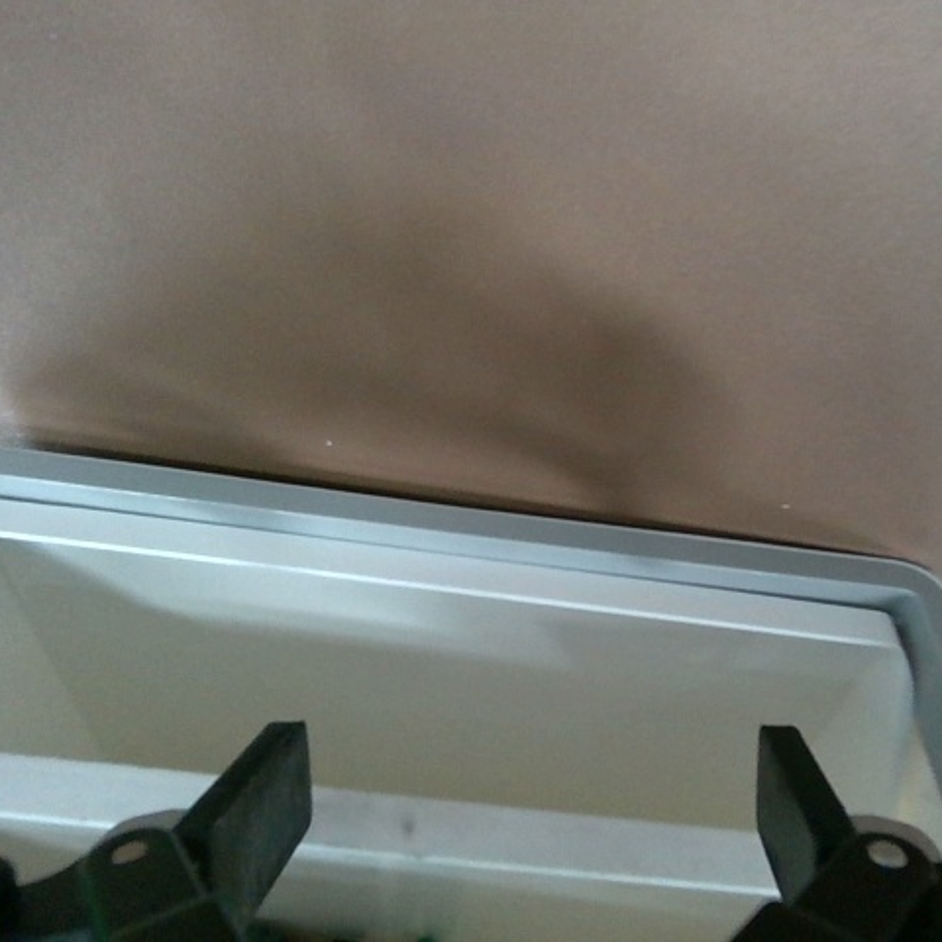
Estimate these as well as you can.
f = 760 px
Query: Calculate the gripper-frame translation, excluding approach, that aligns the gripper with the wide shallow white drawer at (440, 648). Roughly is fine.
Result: 3 centimeters to the left, then 1 centimeter up.
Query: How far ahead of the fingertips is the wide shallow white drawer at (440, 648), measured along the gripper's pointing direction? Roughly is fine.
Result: 5 centimeters.
